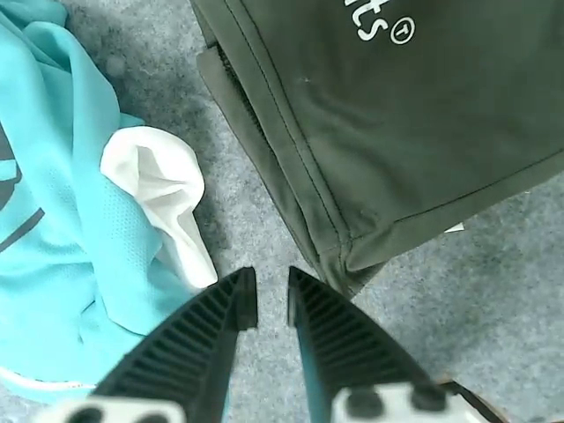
How far from point column 122, row 253 is point column 145, row 374? [cm]
That's roughly 8.4 centimeters.
If you measured straight from point column 434, row 205 to point column 523, row 296 with a ruler, what would you get? [cm]
My estimate is 8.1 centimeters.
is point column 509, row 400 more distant from the lens than point column 251, row 123
yes
